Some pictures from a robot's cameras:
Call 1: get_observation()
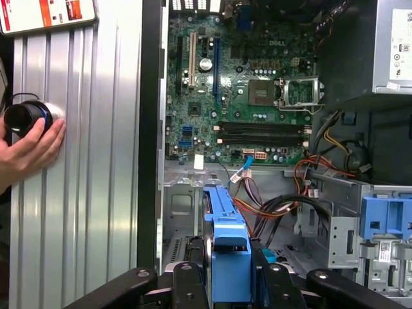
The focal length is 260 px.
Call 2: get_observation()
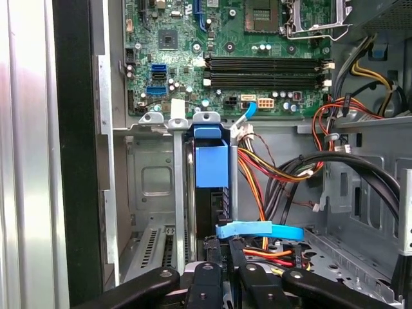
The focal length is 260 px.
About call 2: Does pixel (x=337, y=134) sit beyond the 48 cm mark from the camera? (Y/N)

N

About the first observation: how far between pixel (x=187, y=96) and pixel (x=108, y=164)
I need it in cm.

17.9 cm

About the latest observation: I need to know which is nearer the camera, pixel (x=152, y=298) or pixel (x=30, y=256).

Pixel (x=152, y=298)

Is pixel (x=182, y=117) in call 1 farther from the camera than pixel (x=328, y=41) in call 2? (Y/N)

Y

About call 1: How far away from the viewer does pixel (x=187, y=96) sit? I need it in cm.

41.9 cm

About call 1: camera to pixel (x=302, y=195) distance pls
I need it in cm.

37.0 cm

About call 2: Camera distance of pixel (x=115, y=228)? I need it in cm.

15.1 cm

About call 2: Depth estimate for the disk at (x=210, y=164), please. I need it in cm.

16.4 cm

